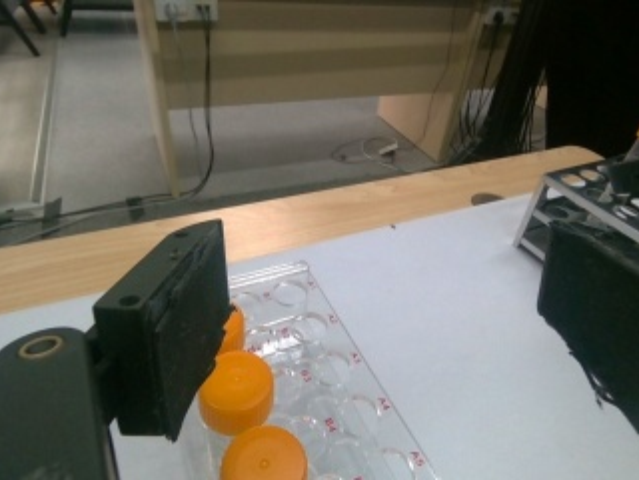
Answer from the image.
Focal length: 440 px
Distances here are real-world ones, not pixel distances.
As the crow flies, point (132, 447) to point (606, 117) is 140 cm.
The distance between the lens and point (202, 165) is 176 cm.
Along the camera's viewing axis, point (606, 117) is 119 cm out.
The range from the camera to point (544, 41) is 129 cm.
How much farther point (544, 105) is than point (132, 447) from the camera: 122 cm.
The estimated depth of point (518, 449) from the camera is 23 cm.
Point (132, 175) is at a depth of 173 cm.
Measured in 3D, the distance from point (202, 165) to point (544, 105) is 129 cm.
